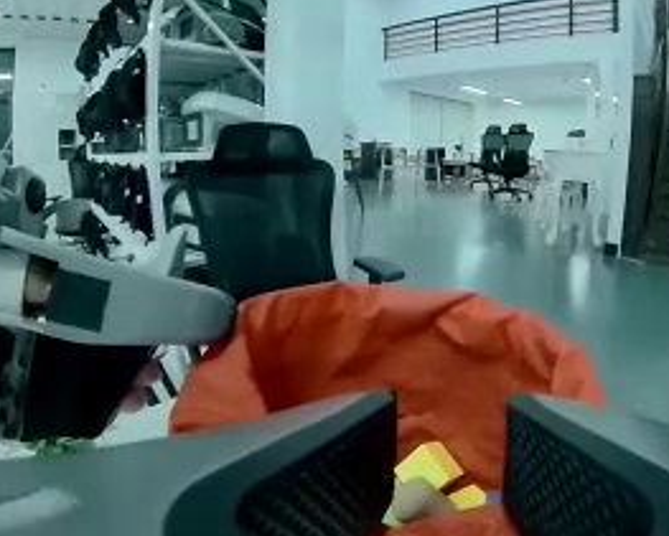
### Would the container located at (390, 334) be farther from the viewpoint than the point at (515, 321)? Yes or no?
Yes

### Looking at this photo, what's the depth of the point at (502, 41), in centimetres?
Around 469.9 centimetres

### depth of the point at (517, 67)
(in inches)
Around 178.4 inches

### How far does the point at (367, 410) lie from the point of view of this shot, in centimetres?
Around 10.5 centimetres

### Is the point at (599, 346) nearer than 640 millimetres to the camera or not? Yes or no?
No

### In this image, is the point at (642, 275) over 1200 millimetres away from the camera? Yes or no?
Yes

